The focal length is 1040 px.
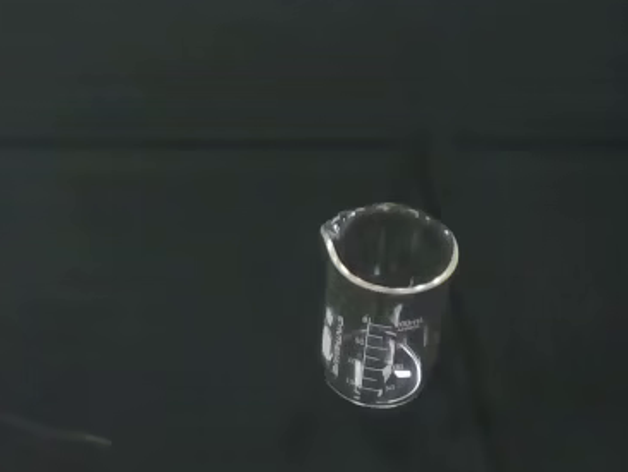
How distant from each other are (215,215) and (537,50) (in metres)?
0.324

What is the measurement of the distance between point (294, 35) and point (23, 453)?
435 millimetres

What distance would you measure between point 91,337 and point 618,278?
0.328 metres

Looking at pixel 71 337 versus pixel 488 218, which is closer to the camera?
pixel 71 337

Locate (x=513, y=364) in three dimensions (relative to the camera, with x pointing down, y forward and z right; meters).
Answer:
(0.075, 0.612, 0.116)

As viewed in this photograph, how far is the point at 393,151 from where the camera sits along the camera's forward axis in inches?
29.53

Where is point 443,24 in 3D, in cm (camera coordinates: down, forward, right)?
(-17.6, 87.6, 10.7)

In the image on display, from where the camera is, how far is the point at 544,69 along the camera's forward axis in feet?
2.738

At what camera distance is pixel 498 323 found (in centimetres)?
63.5

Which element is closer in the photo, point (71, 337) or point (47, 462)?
point (47, 462)

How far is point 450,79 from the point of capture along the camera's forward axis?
819mm

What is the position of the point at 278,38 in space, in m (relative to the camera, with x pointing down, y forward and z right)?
(-0.161, 0.850, -0.029)

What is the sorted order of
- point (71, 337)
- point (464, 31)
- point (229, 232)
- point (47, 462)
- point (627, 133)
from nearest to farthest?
point (47, 462)
point (71, 337)
point (229, 232)
point (627, 133)
point (464, 31)

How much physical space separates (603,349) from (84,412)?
30.1 centimetres

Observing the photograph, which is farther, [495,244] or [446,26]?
[446,26]

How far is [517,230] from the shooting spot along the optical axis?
2.285 ft

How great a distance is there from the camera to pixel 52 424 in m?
0.566

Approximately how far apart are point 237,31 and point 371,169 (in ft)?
0.654

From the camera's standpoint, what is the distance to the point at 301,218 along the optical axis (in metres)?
0.695

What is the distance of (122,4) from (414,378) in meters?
0.459

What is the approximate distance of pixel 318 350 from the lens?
0.612 meters

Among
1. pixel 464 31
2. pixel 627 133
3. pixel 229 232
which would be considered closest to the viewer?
pixel 229 232

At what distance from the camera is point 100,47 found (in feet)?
2.725
